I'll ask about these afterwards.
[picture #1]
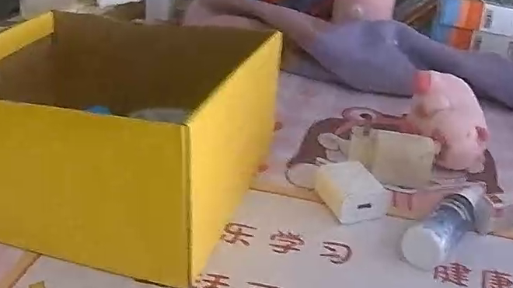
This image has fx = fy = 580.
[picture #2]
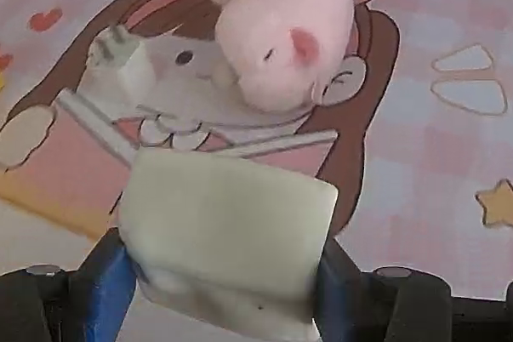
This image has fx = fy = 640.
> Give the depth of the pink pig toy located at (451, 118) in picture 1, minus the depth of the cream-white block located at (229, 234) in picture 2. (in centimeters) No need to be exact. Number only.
42
